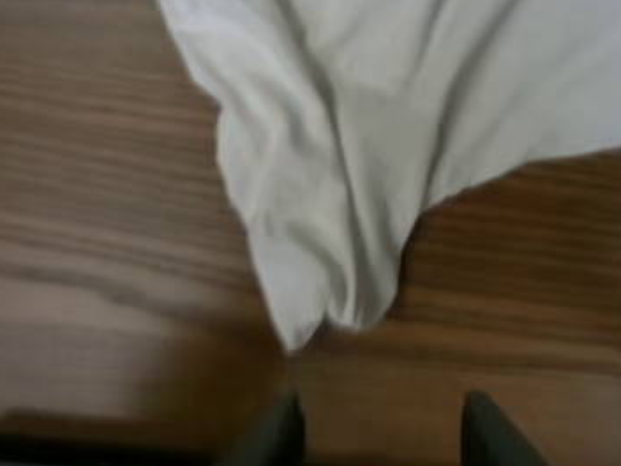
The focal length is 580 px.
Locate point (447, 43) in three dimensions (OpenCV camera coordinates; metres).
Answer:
(0.067, -0.094, 0.274)

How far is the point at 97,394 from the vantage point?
0.378 metres

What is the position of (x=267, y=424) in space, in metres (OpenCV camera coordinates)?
(-0.006, 0.027, 0.083)

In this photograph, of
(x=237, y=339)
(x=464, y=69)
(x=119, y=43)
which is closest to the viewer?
(x=464, y=69)

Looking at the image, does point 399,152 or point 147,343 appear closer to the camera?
point 399,152

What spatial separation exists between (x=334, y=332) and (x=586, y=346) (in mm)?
152

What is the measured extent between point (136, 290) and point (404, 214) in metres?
0.164

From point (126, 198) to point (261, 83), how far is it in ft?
0.351

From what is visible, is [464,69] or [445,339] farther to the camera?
[445,339]

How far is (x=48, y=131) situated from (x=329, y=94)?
154mm

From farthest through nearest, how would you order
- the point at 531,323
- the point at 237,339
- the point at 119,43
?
the point at 237,339, the point at 531,323, the point at 119,43

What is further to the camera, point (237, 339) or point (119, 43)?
point (237, 339)

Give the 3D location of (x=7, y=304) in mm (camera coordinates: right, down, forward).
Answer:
(-176, 42, 364)

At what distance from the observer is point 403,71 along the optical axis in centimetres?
27.9

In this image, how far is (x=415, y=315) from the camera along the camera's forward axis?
33.4 centimetres

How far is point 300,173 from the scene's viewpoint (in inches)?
11.41

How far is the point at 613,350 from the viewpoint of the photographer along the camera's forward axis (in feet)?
1.070

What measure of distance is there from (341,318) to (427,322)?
6.7 cm

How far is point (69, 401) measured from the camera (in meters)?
0.382

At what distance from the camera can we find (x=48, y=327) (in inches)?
14.40

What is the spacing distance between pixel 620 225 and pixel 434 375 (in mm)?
140

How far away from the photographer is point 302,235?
29.6 cm

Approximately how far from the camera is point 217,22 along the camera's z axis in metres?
0.275
